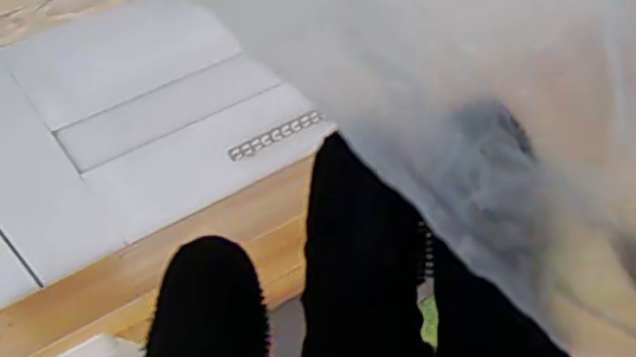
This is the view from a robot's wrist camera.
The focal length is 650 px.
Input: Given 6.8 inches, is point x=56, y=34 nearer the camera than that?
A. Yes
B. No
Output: B
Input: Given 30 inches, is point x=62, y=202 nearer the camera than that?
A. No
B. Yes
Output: B
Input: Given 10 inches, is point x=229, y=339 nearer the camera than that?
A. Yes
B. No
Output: A
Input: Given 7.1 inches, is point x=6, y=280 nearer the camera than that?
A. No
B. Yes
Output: A
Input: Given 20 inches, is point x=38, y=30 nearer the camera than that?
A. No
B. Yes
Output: B
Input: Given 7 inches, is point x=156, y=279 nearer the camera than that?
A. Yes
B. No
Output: B
